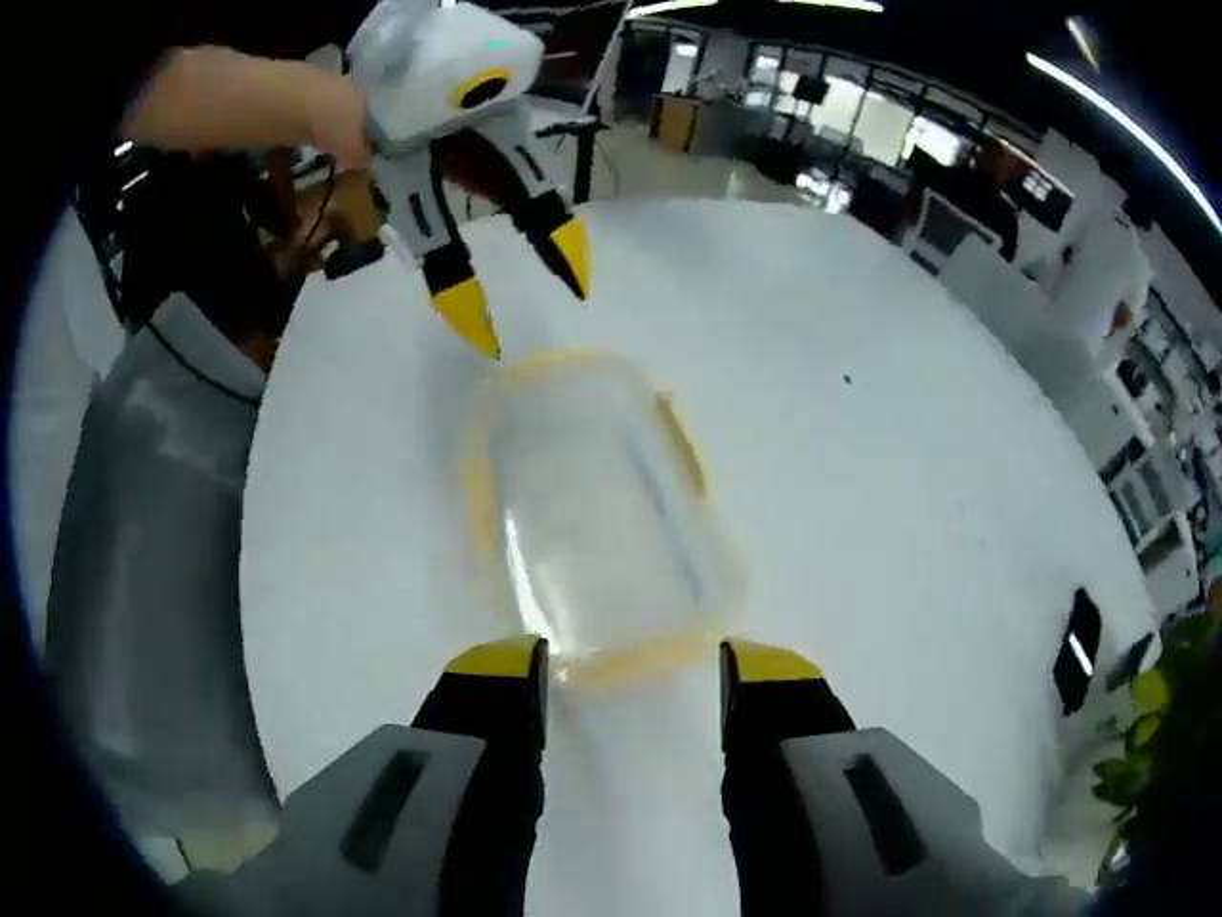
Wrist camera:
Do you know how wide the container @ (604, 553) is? Approximately 6.5 inches.
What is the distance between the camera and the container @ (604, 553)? It's roughly 9.7 inches from the lens.
